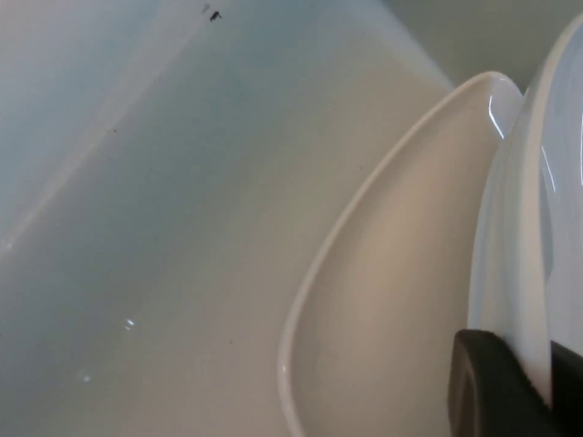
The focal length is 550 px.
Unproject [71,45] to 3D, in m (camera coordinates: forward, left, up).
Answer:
(0.186, 0.073, 0.058)

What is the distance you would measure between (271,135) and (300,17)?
0.062 meters

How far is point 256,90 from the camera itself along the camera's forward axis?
0.744 feet

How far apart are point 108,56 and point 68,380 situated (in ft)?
0.355

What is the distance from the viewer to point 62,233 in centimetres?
17.1

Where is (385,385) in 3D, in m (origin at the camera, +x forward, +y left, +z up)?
(0.213, -0.037, -0.065)

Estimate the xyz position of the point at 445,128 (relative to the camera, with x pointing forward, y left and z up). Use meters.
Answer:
(0.267, -0.075, 0.044)

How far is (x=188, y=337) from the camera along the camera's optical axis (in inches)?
7.32

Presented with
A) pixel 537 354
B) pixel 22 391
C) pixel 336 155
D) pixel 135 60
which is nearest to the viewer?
pixel 537 354

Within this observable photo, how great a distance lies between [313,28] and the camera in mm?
254

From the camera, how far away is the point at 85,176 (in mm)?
178

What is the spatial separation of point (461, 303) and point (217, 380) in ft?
0.369

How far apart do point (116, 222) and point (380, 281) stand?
106 millimetres

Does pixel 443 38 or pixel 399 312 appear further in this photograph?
pixel 443 38

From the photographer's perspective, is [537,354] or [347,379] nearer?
[537,354]

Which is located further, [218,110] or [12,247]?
[218,110]

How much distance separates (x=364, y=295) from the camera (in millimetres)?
219

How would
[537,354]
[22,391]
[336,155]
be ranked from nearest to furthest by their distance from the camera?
[537,354] < [22,391] < [336,155]

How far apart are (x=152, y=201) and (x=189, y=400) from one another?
2.67 inches

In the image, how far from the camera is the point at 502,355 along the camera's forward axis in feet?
0.332

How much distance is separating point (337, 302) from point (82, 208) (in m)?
0.100

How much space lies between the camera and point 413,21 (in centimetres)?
28.8

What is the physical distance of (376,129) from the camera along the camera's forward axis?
26.3 cm
